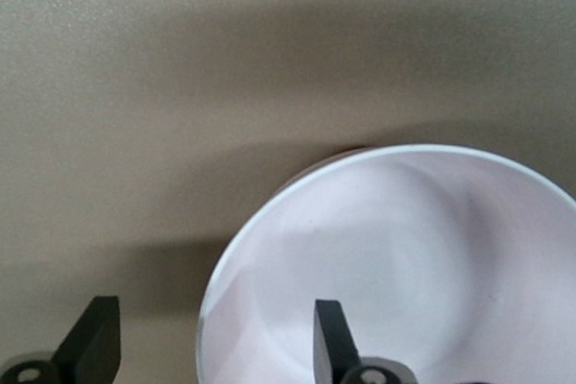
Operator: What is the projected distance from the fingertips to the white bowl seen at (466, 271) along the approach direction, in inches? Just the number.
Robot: 0.9
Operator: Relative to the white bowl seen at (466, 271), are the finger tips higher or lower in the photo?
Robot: Lower.
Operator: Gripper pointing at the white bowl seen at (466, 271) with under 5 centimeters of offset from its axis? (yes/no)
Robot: No.
